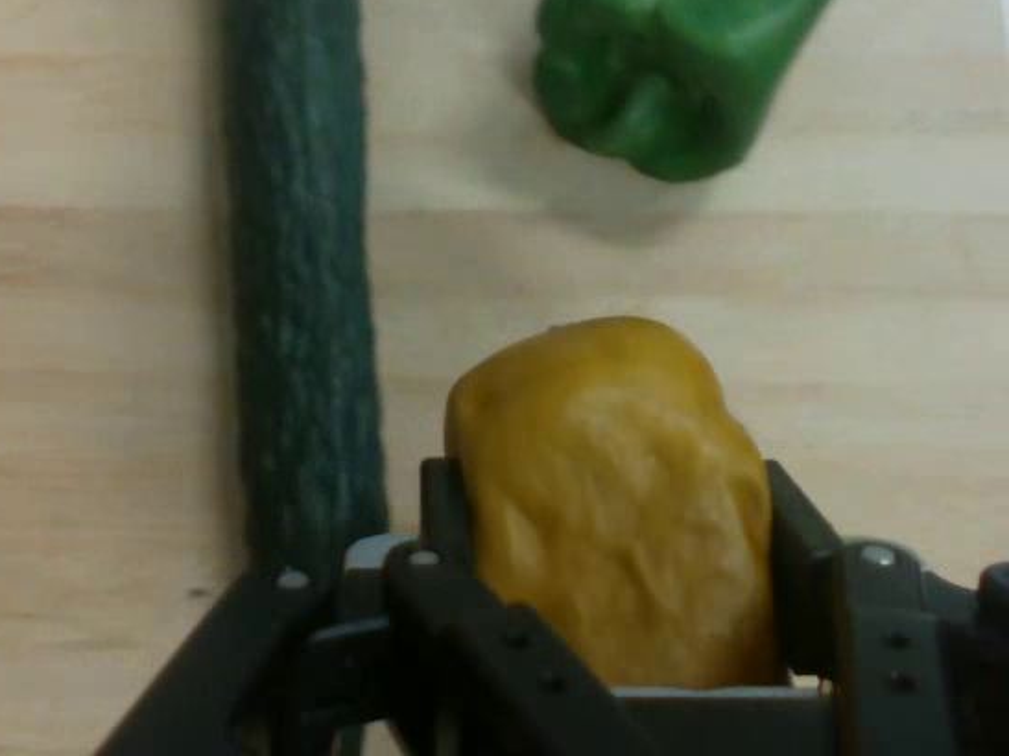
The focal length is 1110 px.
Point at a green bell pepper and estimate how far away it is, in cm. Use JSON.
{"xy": [696, 11], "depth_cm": 25.7}
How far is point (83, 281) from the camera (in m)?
0.304
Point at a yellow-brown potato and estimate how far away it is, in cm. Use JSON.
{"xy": [615, 487], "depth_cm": 15.5}
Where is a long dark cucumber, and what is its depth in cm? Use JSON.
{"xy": [299, 222], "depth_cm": 27.5}
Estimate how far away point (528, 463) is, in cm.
15.9
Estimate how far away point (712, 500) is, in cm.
15.3
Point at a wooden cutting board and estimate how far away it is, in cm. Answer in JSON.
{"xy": [34, 295], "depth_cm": 30.3}
